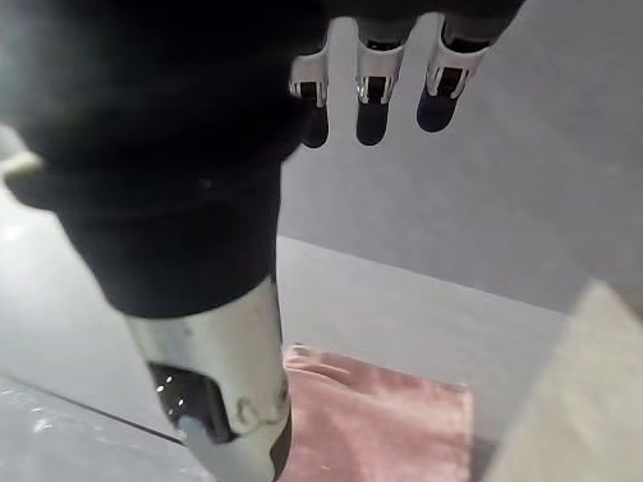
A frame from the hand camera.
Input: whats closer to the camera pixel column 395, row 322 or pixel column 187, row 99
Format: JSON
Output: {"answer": "pixel column 187, row 99"}
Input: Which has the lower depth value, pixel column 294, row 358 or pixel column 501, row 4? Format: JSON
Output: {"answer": "pixel column 501, row 4"}
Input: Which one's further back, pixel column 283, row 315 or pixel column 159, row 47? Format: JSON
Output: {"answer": "pixel column 283, row 315"}
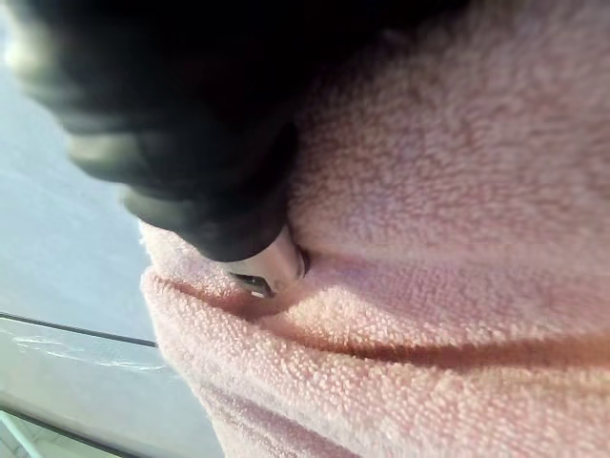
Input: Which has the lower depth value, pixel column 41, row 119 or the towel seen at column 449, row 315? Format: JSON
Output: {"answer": "towel seen at column 449, row 315"}
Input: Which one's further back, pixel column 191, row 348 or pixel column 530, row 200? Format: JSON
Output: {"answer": "pixel column 191, row 348"}
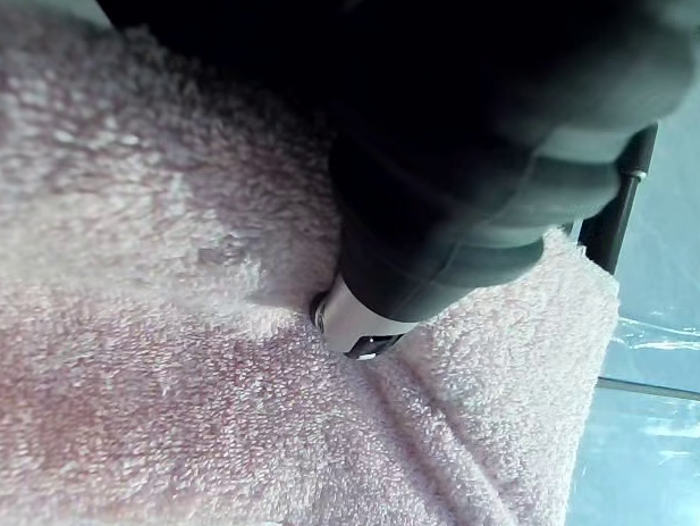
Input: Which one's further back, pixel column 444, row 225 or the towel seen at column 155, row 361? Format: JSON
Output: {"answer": "towel seen at column 155, row 361"}
